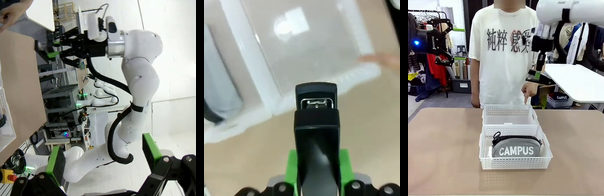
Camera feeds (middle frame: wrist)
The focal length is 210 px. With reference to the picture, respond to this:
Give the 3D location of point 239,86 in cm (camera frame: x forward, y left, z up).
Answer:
(45.6, 13.8, 2.5)

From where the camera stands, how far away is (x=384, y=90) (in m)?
0.443

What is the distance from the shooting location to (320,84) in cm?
14.7

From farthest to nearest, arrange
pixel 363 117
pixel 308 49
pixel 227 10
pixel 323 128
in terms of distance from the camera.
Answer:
1. pixel 363 117
2. pixel 308 49
3. pixel 227 10
4. pixel 323 128

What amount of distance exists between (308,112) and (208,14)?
41.1 centimetres

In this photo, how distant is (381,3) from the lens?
0.392 m

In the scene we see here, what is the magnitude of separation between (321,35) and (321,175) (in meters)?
0.342

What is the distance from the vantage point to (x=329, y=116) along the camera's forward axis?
0.119 m

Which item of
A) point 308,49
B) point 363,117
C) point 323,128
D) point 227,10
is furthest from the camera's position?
point 363,117

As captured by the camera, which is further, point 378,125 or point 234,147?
point 234,147

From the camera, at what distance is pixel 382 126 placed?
464 millimetres

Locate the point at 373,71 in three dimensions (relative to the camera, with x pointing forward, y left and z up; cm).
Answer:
(36.4, -12.8, 4.7)

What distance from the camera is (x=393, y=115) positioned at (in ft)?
1.497

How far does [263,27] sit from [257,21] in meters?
0.019

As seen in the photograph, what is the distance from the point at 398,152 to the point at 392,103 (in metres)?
0.133

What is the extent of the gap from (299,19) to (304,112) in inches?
13.21

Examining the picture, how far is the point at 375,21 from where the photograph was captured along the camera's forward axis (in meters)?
0.404

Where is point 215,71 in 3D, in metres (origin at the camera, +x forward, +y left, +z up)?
(0.430, 0.186, 0.056)

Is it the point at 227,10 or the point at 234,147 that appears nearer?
the point at 227,10

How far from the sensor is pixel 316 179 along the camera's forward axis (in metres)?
0.129

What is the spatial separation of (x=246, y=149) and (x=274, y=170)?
9.0 centimetres

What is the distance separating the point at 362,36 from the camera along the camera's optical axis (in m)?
0.368

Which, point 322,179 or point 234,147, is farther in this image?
point 234,147
